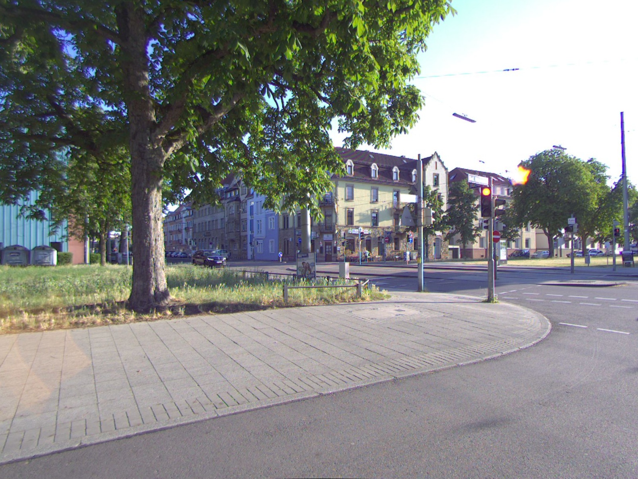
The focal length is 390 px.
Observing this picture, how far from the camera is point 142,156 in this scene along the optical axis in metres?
7.66

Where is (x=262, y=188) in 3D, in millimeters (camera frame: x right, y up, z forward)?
(-1777, 1526, 12365)

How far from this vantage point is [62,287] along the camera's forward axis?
10912mm

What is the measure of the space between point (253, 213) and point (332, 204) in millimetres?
23441

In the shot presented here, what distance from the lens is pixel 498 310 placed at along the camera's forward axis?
8646 millimetres

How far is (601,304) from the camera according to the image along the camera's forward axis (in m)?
9.82

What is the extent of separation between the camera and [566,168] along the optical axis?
56.7 meters

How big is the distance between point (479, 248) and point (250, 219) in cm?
4308

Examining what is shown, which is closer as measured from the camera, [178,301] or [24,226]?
[178,301]

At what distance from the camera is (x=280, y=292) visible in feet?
30.8

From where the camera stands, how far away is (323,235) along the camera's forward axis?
55713 mm

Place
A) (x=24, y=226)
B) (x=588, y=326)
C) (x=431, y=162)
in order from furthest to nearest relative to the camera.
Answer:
1. (x=431, y=162)
2. (x=24, y=226)
3. (x=588, y=326)

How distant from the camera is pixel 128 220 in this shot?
7.69 meters

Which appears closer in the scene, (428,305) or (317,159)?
(428,305)

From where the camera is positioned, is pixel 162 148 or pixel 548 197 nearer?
pixel 162 148

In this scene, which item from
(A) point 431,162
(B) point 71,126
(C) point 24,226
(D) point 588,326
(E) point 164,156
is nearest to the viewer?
(D) point 588,326

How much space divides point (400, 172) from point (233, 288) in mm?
56191

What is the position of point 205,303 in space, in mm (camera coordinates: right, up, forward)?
(-2325, -1257, 8126)

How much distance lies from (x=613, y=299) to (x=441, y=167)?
59291 millimetres

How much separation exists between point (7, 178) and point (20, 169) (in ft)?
2.55

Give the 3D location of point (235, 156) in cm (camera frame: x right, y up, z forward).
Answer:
(-265, 253, 1252)

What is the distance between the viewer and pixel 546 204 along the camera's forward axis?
56334mm

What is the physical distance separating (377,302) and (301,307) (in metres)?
1.84
